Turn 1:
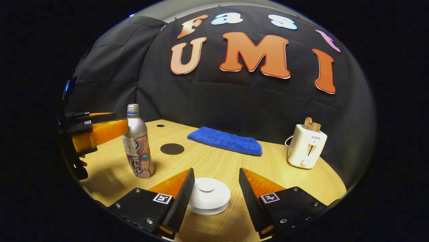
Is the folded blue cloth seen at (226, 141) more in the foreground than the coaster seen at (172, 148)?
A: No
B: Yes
A
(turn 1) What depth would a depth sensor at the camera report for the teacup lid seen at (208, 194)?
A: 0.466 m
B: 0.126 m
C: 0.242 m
B
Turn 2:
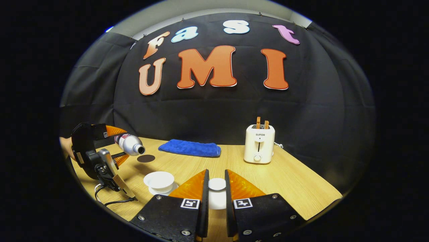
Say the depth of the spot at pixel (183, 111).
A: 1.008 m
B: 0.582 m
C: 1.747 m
B
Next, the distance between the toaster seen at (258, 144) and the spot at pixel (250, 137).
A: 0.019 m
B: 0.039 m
B
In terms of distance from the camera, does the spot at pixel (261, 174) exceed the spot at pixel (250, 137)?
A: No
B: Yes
A
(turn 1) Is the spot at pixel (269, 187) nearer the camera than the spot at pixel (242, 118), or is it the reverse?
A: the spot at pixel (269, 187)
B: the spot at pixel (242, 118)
A
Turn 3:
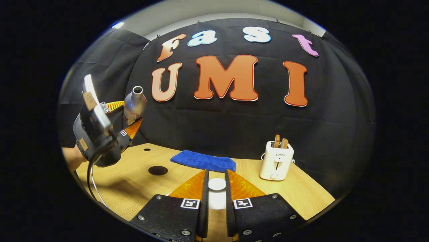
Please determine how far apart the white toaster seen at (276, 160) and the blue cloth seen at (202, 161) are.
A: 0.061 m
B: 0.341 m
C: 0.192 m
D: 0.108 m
B
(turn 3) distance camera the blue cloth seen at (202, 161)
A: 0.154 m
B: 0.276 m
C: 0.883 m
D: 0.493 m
D
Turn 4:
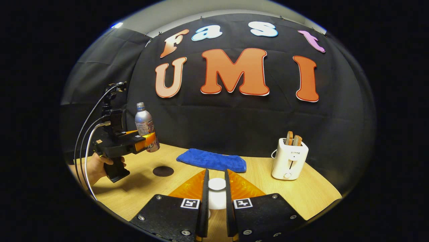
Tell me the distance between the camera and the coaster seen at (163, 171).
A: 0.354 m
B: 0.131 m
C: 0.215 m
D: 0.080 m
A
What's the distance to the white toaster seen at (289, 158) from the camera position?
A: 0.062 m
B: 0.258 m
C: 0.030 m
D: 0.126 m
B
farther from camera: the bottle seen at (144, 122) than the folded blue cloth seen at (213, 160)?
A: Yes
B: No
B
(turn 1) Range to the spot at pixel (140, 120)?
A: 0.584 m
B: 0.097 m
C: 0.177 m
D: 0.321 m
C
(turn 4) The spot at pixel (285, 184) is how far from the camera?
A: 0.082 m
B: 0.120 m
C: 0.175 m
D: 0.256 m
D
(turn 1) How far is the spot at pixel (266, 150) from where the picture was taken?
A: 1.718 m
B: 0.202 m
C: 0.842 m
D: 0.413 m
D
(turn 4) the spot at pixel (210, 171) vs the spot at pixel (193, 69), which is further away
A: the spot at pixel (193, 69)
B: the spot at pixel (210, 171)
A
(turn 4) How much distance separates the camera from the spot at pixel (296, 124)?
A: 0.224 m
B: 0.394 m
B
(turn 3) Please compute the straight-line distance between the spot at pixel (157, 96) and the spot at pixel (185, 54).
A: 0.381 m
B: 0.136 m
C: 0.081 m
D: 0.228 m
A
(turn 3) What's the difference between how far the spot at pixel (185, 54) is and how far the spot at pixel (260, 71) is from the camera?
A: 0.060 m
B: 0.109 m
B
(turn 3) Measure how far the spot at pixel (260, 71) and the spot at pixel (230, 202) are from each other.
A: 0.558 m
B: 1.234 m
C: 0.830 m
A
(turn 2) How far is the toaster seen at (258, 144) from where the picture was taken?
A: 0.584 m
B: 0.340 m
B
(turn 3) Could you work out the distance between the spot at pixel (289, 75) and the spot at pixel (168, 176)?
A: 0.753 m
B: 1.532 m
A
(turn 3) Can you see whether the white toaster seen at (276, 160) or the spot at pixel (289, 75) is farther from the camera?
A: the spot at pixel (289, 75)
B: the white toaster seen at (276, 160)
A
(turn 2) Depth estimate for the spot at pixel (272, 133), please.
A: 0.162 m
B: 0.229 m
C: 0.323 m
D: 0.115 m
C
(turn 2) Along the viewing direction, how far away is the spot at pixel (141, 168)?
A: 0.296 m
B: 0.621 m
A
